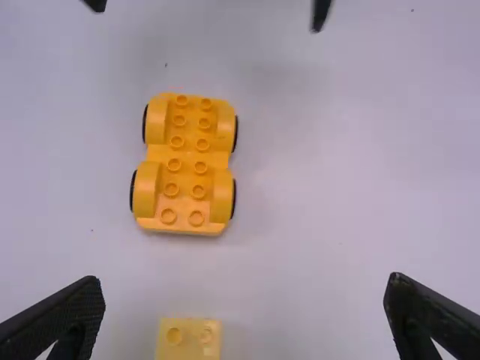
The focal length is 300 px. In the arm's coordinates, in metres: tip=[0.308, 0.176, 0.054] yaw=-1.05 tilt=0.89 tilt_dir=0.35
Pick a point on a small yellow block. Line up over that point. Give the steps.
Small yellow block: at (189, 340)
Going straight down, the gripper lands at: (212, 302)
Offset right in the picture ~ -0.014 m
Offset up in the picture ~ -0.018 m
Picture right, in the arm's axes = (cos(yaw), sin(yaw)) = (cos(-1.05), sin(-1.05)) = (0.498, -0.867)
Picture up, in the arm's axes = (-sin(yaw), cos(yaw)) = (0.867, 0.498)
Move = offset right * picture right + offset up * picture up = -0.014 * (0.498, -0.867) + (-0.018) * (0.867, 0.498) = (-0.023, 0.003) m
New position = tip + move = (0.308, 0.176) + (-0.023, 0.003) = (0.285, 0.179) m
Distance to move = sqrt((-0.023)**2 + 0.003**2) = 0.023 m
Already lined up (within 0.02 m)? 0.023 >= 0.02, so no
